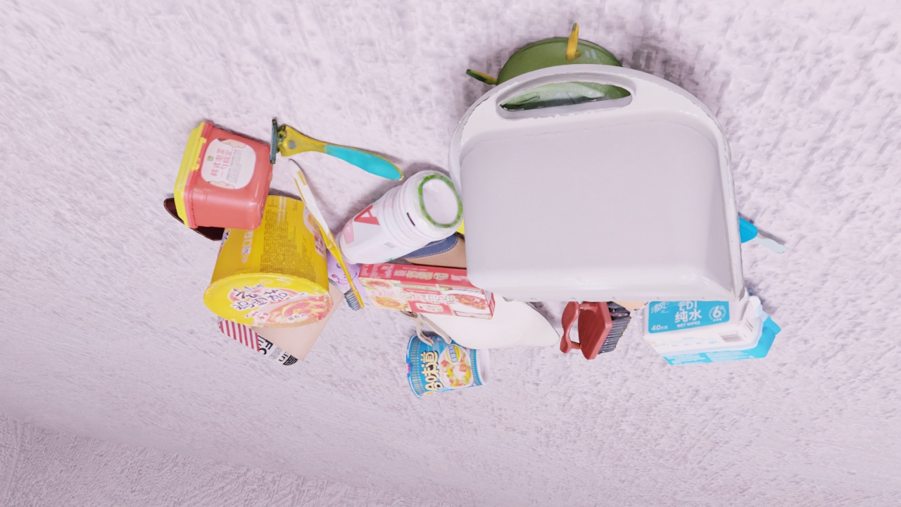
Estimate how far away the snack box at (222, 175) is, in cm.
63.5
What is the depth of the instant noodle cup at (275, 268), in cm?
72.6
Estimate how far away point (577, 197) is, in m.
0.446
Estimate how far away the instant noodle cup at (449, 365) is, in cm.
97.9
